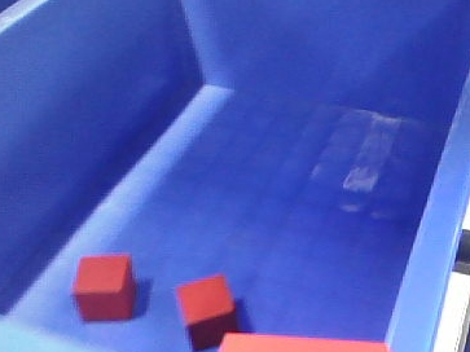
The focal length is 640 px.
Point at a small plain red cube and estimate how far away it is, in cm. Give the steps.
Pixel: (104, 285)
Endpoints: (104, 255), (104, 320)
Apparent span = 320 − 255 = 65 px
True span ≈ 4.7 cm
Distance from the camera = focal length × true span / apparent span = 640 × 4.7 / 65 = 46.3 cm
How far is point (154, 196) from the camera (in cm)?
57.5
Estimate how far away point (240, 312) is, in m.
0.48
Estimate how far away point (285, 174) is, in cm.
59.3
